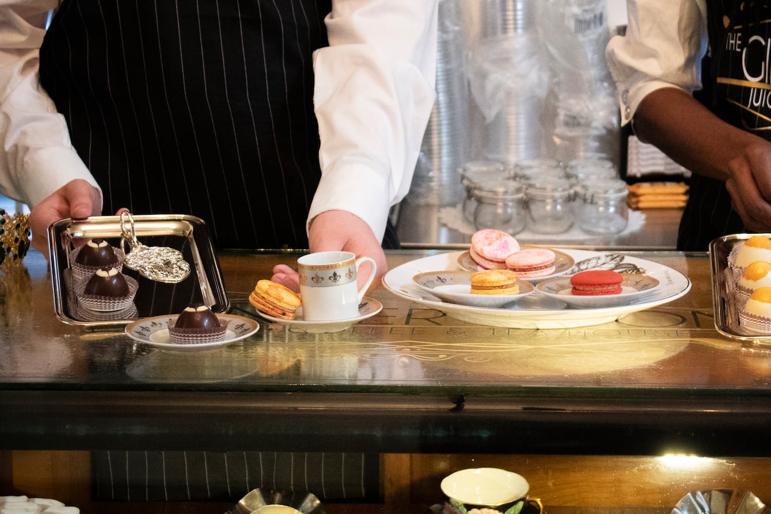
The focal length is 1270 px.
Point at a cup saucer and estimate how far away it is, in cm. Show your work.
Location: (327, 324)
Edge pixels: (259, 316), (383, 307)
Apparent size = √((383 - 259)² + (316 - 307)²) = 124 px
Actual size ≈ 11.8 cm
Depth = focal length × actual size / apparent size = 1270 × 11.8 / 124 = 120.9 cm
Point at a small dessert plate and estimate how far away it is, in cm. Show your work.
Location: (162, 334)
Edge pixels: (125, 332), (258, 329)
Apparent size = √((258 - 125)² + (332 - 329)²) = 133 px
Actual size ≈ 12.2 cm
Depth = focal length × actual size / apparent size = 1270 × 12.2 / 133 = 116.5 cm
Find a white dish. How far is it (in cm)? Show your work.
Location: (534, 305)
Edge pixels: (385, 286), (684, 294)
Apparent size = √((684 - 385)² + (294 - 286)²) = 299 px
Actual size ≈ 28.7 cm
Depth = focal length × actual size / apparent size = 1270 × 28.7 / 299 = 121.9 cm
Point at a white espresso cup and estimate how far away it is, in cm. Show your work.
Location: (331, 285)
Edge pixels: (304, 319), (354, 256)
Apparent size = √((354 - 304)² + (319 - 256)²) = 80 px
Actual size ≈ 7.6 cm
Depth = focal length × actual size / apparent size = 1270 × 7.6 / 80 = 120.7 cm
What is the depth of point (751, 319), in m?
1.171
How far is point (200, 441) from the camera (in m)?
1.069
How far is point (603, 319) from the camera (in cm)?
120.4
